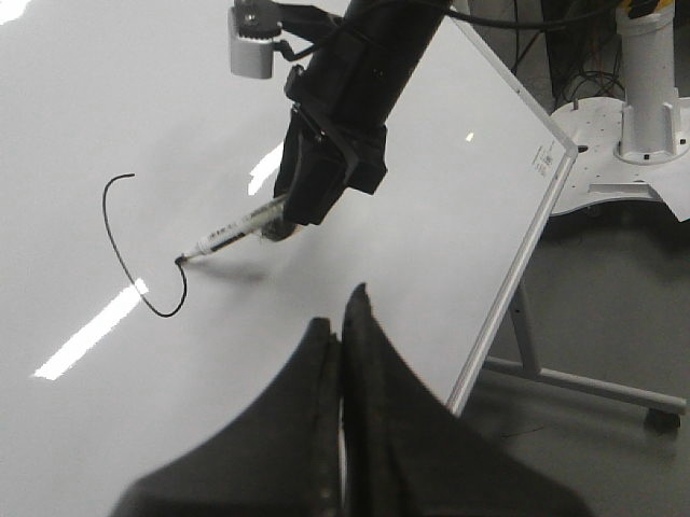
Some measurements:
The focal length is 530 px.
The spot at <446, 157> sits 59.2 centimetres from the camera.
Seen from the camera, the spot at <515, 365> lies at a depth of 129.5 centimetres.
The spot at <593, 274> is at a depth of 152.2 centimetres.
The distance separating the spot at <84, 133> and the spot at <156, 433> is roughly 23.0 centimetres.
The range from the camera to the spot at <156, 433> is 35.9 centimetres.
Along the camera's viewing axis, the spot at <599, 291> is 146.6 centimetres out.
